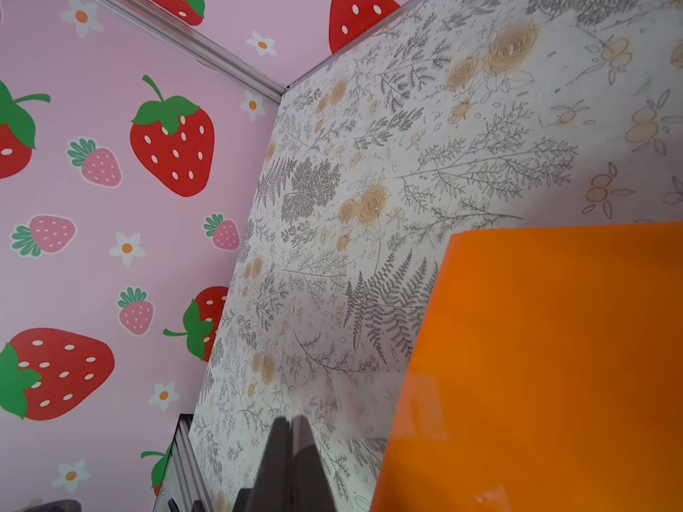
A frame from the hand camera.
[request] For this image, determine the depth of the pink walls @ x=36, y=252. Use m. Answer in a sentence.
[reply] The pink walls @ x=36, y=252 is at a depth of 0.500 meters.
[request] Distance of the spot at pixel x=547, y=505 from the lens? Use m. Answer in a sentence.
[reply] In this image, the depth of the spot at pixel x=547, y=505 is roughly 0.132 meters.
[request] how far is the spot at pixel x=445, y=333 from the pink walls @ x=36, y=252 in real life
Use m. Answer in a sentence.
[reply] The pink walls @ x=36, y=252 and the spot at pixel x=445, y=333 are 0.680 meters apart.
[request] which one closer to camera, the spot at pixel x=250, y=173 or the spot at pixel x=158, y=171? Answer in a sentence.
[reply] Between the spot at pixel x=250, y=173 and the spot at pixel x=158, y=171, the one more in the foreground is the spot at pixel x=158, y=171.
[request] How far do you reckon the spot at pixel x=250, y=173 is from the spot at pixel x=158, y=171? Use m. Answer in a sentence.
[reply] Taking depth into account, the spot at pixel x=250, y=173 and the spot at pixel x=158, y=171 are 0.200 meters apart.
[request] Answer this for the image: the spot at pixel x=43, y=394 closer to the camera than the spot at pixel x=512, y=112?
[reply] no
